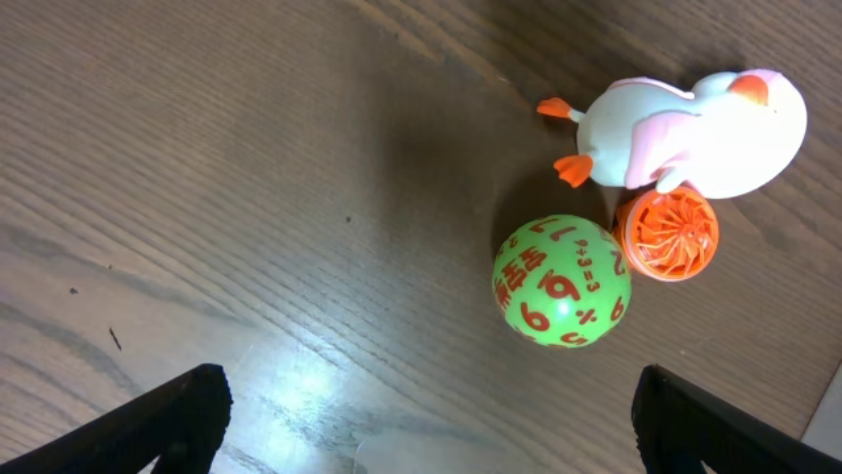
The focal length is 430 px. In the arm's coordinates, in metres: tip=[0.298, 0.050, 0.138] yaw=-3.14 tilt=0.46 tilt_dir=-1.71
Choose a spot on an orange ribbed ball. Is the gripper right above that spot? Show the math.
Orange ribbed ball: pixel (670, 235)
Where the gripper would land: (402, 296)
Offset right in the picture ~ 0.142 m
Offset up in the picture ~ 0.037 m
Picture right, in the arm's axes = (cos(yaw), sin(yaw)) = (cos(-3.14), sin(-3.14)) = (-1.000, -0.002)
Picture up, in the arm's axes = (-sin(yaw), cos(yaw)) = (0.002, -1.000)
Move = offset right * picture right + offset up * picture up = 0.142 * (-1.000, -0.002) + 0.037 * (0.002, -1.000) = (-0.142, -0.037) m
Goal = tip + move = (0.298, 0.050) + (-0.142, -0.037) = (0.156, 0.013) m
Length of the move = sqrt((-0.142)**2 + (-0.037)**2) = 0.147 m
Lined up (within 0.02 m)? 0.147 >= 0.02, so no
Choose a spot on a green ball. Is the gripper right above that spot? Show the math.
Green ball: pixel (561, 282)
Where the gripper would land: (402, 296)
Offset right in the picture ~ 0.068 m
Offset up in the picture ~ 0.015 m
Picture right, in the arm's axes = (cos(yaw), sin(yaw)) = (cos(-3.14), sin(-3.14)) = (-1.000, -0.002)
Picture up, in the arm's axes = (-sin(yaw), cos(yaw)) = (0.002, -1.000)
Move = offset right * picture right + offset up * picture up = 0.068 * (-1.000, -0.002) + 0.015 * (0.002, -1.000) = (-0.068, -0.015) m
Goal = tip + move = (0.298, 0.050) + (-0.068, -0.015) = (0.230, 0.035) m
Length of the move = sqrt((-0.068)**2 + (-0.015)**2) = 0.070 m
Lined up (within 0.02 m)? 0.070 >= 0.02, so no
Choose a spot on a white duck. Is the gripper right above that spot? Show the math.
White duck: pixel (686, 132)
Where the gripper would land: (402, 296)
Offset right in the picture ~ 0.132 m
Offset up in the picture ~ 0.086 m
Picture right, in the arm's axes = (cos(yaw), sin(yaw)) = (cos(-3.14), sin(-3.14)) = (-1.000, -0.002)
Picture up, in the arm's axes = (-sin(yaw), cos(yaw)) = (0.002, -1.000)
Move = offset right * picture right + offset up * picture up = 0.132 * (-1.000, -0.002) + 0.086 * (0.002, -1.000) = (-0.132, -0.086) m
Goal = tip + move = (0.298, 0.050) + (-0.132, -0.086) = (0.166, -0.036) m
Length of the move = sqrt((-0.132)**2 + (-0.086)**2) = 0.158 m
Lined up (within 0.02 m)? 0.158 >= 0.02, so no
